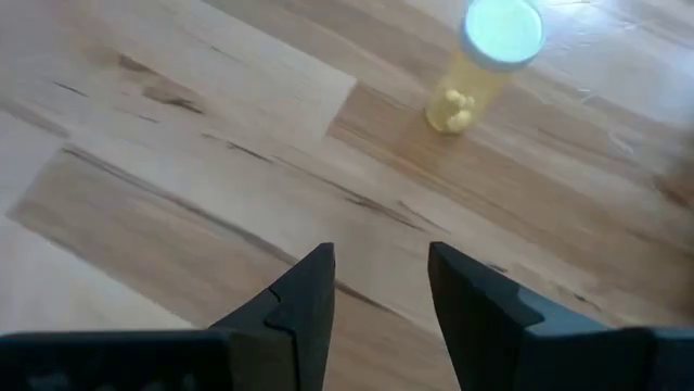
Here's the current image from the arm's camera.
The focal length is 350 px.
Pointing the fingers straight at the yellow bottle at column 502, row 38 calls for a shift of 3.6 cm right and 6.3 cm up.
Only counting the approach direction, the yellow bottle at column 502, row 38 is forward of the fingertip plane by 2.4 cm.
